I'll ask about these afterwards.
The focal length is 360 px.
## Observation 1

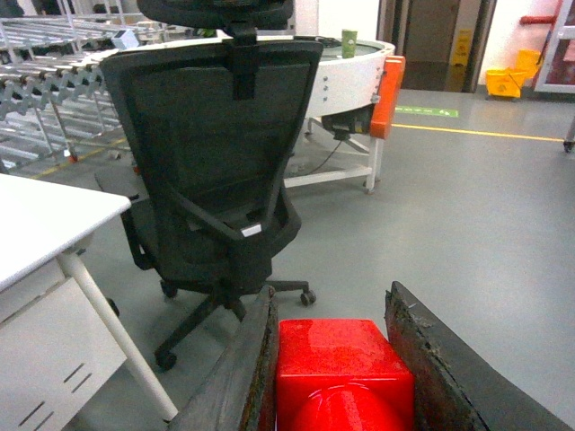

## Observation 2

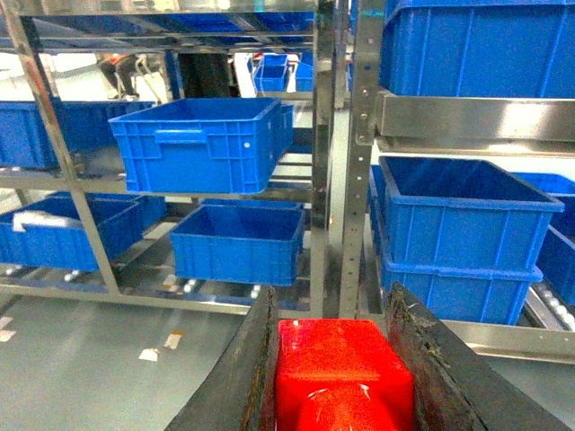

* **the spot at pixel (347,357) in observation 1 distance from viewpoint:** 8 cm
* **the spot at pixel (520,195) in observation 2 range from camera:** 91 cm
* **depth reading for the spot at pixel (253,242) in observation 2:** 115 cm
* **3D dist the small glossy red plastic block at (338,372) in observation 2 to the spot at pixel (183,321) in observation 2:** 147 cm
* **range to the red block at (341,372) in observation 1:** 8 cm
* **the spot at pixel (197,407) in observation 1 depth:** 6 cm
